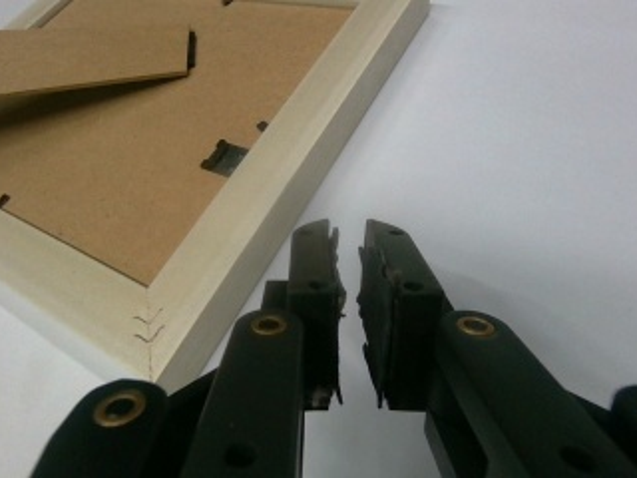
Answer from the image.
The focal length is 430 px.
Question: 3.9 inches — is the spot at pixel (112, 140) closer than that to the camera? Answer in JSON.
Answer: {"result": false}

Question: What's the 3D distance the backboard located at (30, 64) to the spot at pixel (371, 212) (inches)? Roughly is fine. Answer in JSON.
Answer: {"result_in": 7}

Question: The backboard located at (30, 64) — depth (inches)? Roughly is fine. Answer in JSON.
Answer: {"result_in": 8}

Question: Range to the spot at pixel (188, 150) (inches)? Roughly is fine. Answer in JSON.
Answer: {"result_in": 7}

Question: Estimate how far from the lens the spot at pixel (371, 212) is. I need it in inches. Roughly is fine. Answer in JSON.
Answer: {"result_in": 6}

